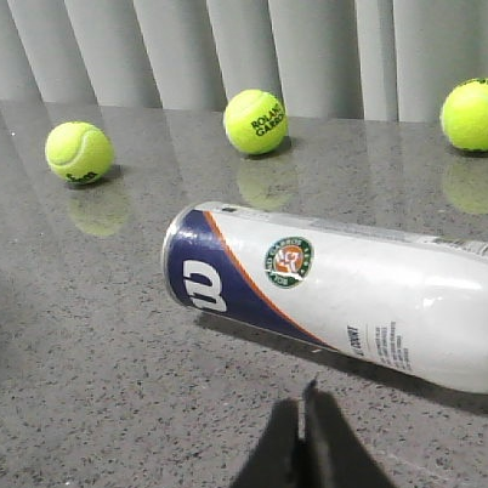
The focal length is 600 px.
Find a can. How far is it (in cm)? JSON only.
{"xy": [435, 308], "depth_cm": 26.1}
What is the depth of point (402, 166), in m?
0.573
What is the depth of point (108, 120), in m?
0.879
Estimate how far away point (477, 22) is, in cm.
59.5
